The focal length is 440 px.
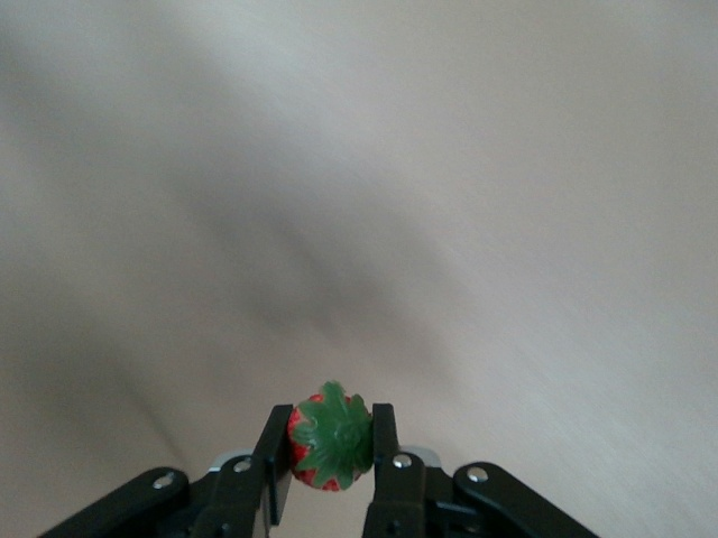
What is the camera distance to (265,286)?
25.9 cm

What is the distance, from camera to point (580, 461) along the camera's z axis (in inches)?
8.80

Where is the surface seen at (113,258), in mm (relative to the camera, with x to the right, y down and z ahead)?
(-159, -8, 277)

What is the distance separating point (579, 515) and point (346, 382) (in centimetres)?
13.9

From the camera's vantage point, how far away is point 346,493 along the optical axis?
0.242 m

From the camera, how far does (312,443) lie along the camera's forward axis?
0.456ft

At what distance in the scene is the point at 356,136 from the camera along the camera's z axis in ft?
0.836

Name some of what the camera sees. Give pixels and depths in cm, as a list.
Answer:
- strawberry (331,438): 14.0 cm

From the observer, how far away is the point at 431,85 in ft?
0.816

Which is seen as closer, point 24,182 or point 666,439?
point 666,439

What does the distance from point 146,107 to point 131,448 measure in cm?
21.7

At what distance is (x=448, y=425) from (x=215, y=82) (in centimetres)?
24.9

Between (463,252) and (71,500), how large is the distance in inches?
11.17

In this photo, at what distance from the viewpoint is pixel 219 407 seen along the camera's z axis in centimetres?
25.8

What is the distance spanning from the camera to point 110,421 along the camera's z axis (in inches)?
10.56

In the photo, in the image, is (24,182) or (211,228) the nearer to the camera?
(211,228)

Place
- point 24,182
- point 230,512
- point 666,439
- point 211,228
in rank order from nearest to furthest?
1. point 230,512
2. point 666,439
3. point 211,228
4. point 24,182

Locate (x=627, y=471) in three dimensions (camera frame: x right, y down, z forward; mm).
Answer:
(136, 103, 220)
